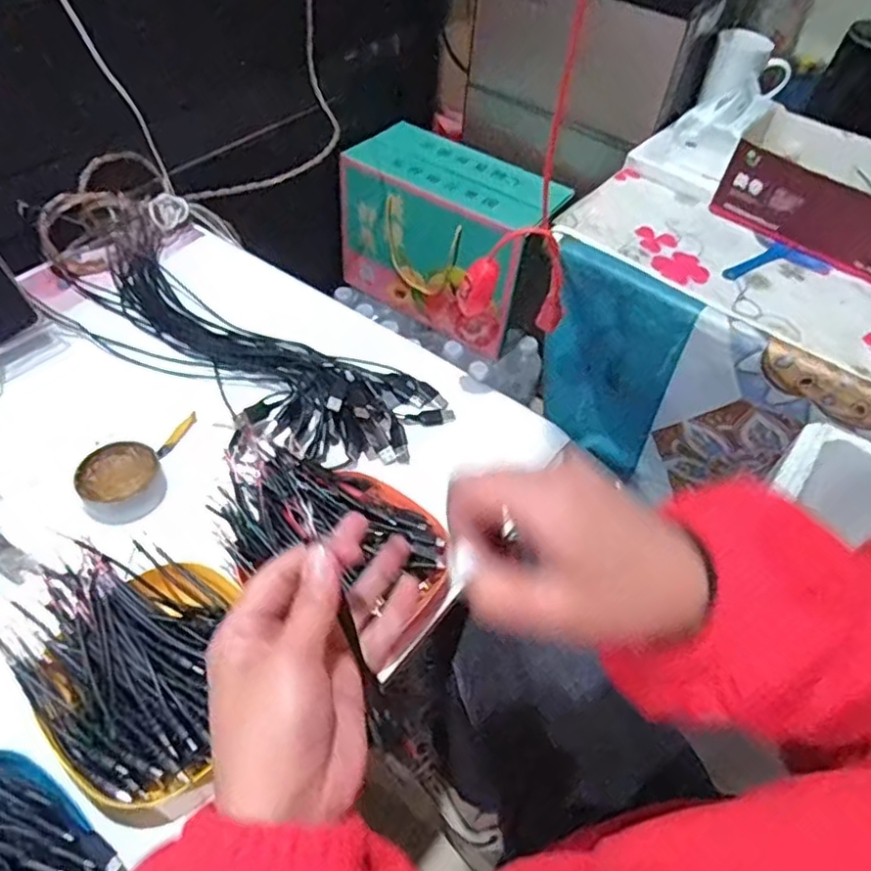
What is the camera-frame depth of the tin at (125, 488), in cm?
54.7
